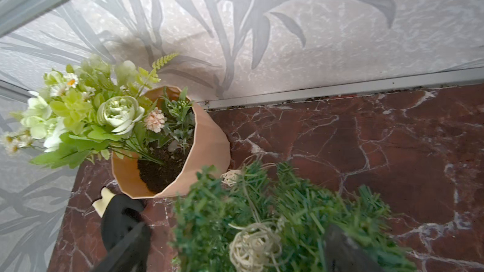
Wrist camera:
Which of the gripper's sides, right or left, faces away from the white-flowered plant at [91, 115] from the wrist camera's view? Answer: Right
Suppose the white-flowered plant gets bumped rightward in the photo. Does that move it toward the centre? Answer: Yes
